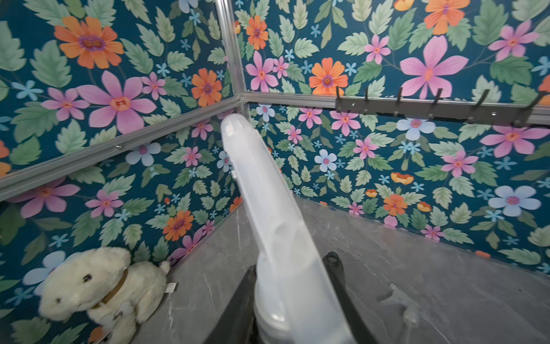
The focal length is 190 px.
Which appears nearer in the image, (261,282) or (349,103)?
(261,282)

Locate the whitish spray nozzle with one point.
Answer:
(267,208)

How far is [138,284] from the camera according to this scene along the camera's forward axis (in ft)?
1.565

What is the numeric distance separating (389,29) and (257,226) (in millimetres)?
548

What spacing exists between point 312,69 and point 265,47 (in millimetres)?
180

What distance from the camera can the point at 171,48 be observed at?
0.528m

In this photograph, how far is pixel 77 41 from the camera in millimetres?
379

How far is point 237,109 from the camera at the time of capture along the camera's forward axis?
77.8cm

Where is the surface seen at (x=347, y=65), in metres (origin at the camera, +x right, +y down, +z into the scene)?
(0.173, -0.262, 0.530)

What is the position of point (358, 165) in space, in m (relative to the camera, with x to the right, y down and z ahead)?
(0.253, -0.006, 0.654)

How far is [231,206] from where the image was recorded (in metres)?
0.850

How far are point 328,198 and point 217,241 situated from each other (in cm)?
44.2

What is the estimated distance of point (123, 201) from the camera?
505 mm

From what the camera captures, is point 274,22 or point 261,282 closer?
point 261,282

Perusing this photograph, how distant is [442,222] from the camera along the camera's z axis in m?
0.588

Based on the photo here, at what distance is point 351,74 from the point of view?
0.535m

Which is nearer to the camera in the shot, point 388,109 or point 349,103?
point 388,109

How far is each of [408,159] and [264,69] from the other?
1.751ft
